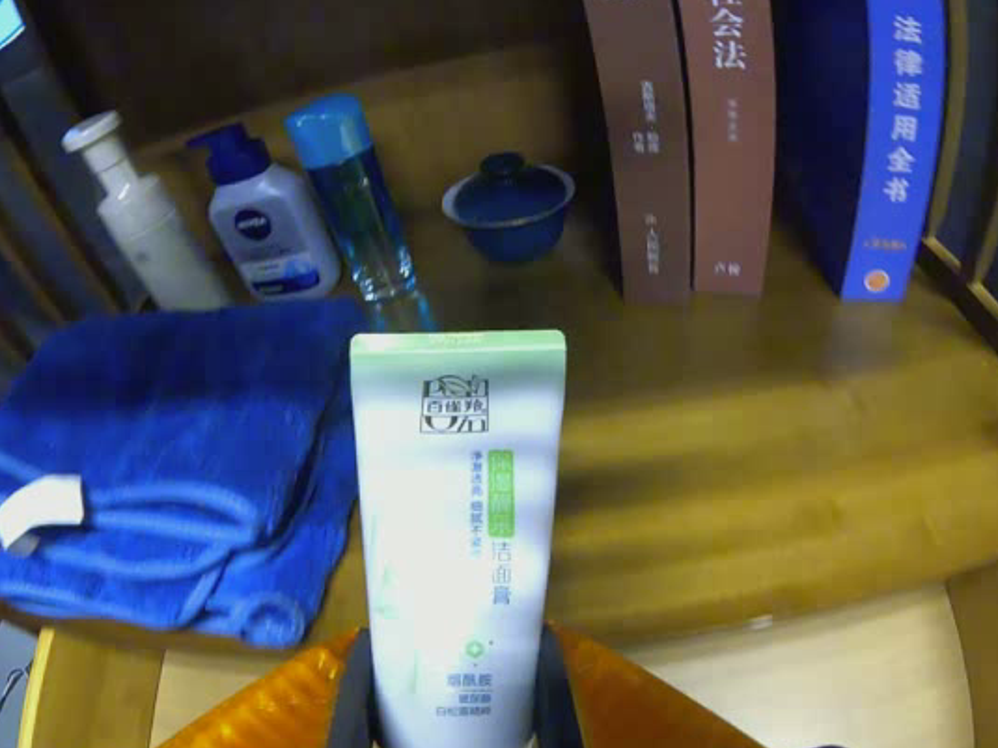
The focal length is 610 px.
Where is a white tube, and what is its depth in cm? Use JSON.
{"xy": [456, 390], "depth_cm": 10.7}
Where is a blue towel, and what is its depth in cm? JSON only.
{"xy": [174, 405], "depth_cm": 24.1}
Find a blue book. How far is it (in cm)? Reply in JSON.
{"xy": [887, 69], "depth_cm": 16.9}
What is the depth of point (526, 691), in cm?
11.8
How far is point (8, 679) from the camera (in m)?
0.79
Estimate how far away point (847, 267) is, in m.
0.26
